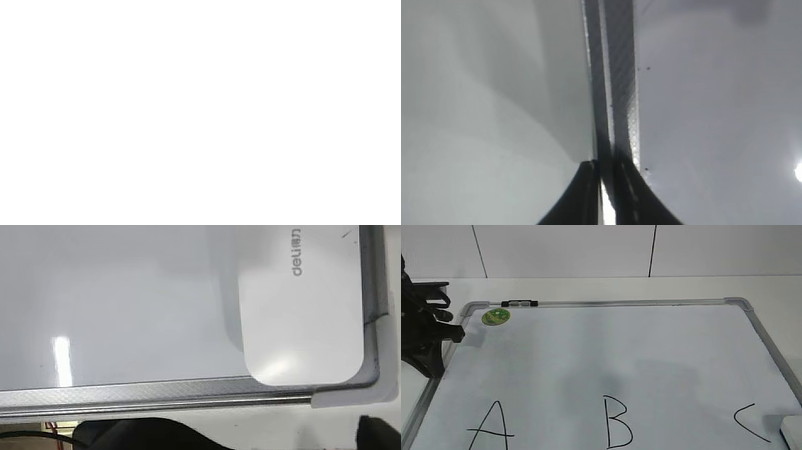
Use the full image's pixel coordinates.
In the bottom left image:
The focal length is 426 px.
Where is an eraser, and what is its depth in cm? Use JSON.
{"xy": [305, 276], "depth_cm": 20.6}
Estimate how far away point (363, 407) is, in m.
0.251
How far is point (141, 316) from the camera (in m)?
0.255
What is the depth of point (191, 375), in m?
0.253
